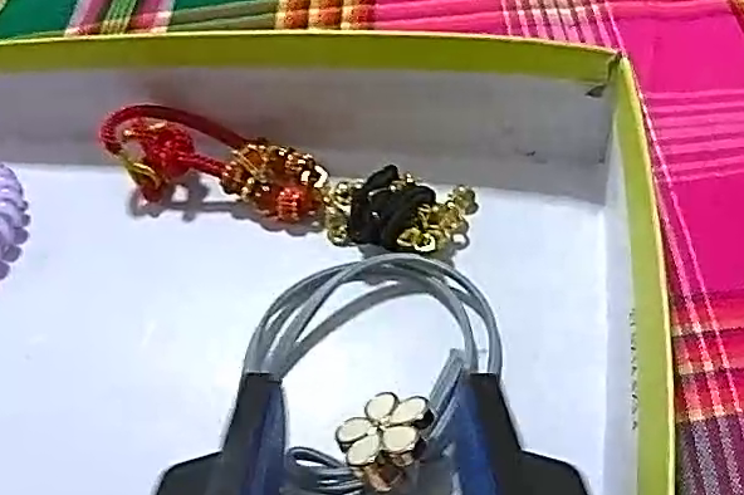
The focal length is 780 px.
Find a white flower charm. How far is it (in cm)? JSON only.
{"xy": [380, 441], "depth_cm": 12.7}
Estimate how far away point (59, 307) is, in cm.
16.7
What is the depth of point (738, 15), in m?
0.213
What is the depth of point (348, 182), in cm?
17.3
